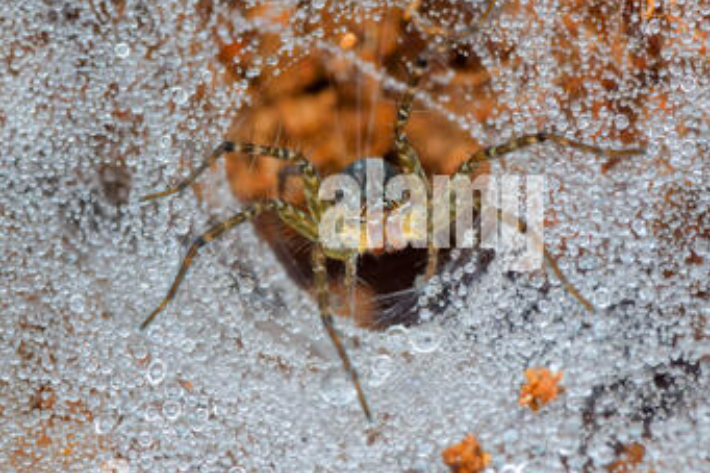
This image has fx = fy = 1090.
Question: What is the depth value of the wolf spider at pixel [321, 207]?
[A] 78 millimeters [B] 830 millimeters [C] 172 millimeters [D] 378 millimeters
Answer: A

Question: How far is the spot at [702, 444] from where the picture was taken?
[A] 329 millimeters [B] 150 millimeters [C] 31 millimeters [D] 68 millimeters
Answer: D

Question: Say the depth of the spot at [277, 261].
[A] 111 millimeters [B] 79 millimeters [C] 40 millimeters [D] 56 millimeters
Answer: B

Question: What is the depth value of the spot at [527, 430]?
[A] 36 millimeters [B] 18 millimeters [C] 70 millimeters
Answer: C

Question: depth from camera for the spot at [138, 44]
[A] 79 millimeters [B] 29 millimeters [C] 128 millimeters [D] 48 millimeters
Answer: A

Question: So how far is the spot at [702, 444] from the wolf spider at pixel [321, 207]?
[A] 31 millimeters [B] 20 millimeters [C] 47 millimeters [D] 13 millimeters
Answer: A

